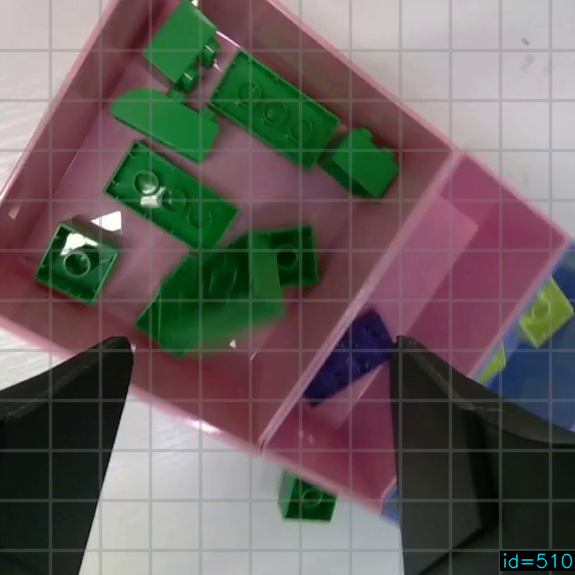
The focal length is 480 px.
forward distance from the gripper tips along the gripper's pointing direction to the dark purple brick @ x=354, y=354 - 0.07 m
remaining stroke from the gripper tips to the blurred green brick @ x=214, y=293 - 0.07 m
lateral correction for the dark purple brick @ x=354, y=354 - right 0.06 m
